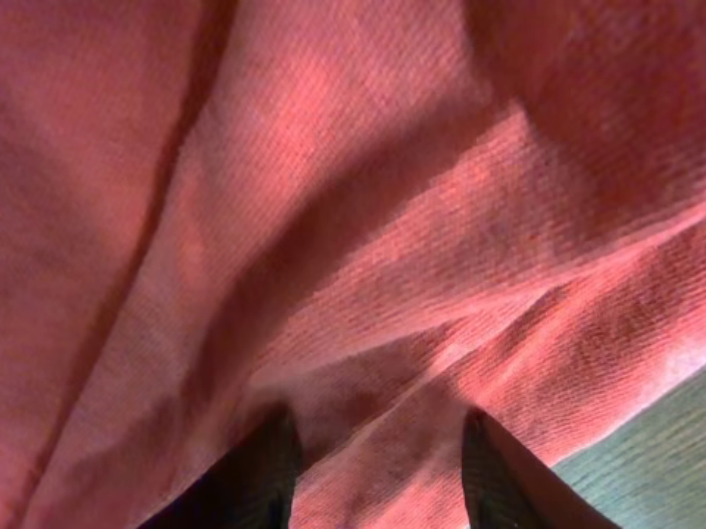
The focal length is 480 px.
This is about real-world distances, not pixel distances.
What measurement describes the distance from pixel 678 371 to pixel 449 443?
0.04m

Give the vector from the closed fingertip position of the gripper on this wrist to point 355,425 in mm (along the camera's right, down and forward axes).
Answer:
(-4, -5, -8)

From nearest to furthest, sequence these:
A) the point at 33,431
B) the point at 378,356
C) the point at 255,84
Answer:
the point at 255,84
the point at 378,356
the point at 33,431

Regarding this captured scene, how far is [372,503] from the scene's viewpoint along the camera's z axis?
10.0 cm

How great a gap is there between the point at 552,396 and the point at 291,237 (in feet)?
0.16

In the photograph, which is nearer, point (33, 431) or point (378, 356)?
point (378, 356)

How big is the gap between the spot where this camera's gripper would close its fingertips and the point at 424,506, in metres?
0.02

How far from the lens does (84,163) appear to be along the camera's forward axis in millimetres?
75

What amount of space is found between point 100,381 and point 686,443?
11.8 centimetres

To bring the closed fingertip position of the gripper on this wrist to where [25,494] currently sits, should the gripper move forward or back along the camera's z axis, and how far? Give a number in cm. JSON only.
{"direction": "forward", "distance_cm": 3.0}

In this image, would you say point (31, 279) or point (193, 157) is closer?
point (193, 157)

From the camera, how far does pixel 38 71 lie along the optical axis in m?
0.07

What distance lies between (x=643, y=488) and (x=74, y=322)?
4.95 inches

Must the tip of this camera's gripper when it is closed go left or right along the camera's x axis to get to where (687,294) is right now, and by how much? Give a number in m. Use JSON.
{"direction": "right", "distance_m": 0.040}

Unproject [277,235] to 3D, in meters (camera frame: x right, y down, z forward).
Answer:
(-0.010, -0.004, 0.067)

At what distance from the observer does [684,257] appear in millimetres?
60

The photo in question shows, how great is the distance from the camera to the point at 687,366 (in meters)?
0.07

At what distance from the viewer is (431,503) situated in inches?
3.81

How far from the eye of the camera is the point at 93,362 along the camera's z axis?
0.10m

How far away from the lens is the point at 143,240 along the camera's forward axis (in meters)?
0.08

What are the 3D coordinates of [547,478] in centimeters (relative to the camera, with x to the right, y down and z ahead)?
(2.7, 3.0, 6.5)

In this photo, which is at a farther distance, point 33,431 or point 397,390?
point 33,431

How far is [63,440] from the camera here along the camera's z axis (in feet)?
0.34

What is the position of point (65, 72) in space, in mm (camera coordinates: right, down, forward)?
(-40, -27, 68)

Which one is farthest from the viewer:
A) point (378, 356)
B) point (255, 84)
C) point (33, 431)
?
point (33, 431)

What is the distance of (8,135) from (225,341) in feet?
0.15
